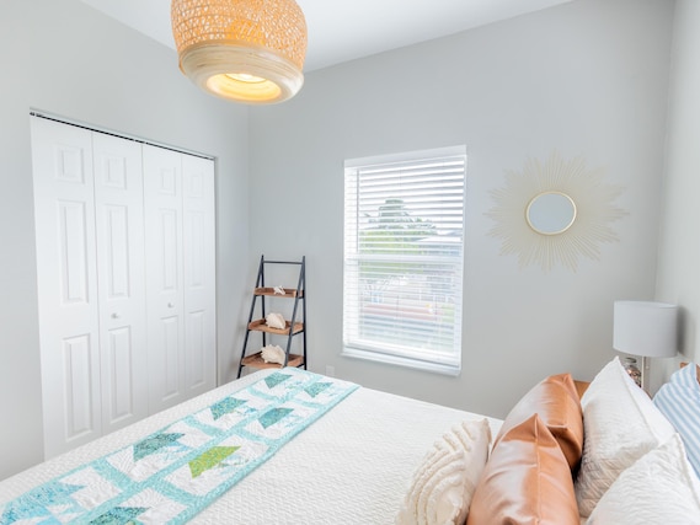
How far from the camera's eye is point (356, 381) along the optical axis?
2.91 metres

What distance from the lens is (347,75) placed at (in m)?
2.83

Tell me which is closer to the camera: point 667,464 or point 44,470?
point 667,464

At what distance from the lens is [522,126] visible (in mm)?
2261

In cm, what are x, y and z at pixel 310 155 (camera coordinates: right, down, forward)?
(-33, -88, 301)

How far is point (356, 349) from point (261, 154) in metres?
1.89

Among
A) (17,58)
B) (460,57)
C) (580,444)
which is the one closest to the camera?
(580,444)

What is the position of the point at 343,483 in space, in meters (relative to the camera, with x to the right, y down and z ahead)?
(-0.02, 0.74, 1.22)

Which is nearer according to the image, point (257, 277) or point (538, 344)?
point (538, 344)

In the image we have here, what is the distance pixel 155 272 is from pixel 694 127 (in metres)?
3.14

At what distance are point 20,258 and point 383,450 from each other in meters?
2.06

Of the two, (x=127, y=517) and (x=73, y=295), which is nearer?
(x=127, y=517)

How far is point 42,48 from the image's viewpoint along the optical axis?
1959 millimetres

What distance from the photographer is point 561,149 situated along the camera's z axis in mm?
2164

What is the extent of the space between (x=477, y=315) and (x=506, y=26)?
1.83m

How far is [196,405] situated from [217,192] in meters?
1.86

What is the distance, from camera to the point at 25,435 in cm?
195

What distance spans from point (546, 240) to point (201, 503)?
2169 mm

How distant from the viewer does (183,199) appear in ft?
9.19

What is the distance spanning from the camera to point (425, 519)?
862mm

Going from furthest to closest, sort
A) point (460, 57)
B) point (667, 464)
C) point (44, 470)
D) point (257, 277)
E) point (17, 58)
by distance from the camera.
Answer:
point (257, 277)
point (460, 57)
point (17, 58)
point (44, 470)
point (667, 464)

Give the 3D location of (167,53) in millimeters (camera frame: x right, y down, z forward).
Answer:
(-1311, -1505, 2606)

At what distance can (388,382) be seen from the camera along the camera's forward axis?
2.79m
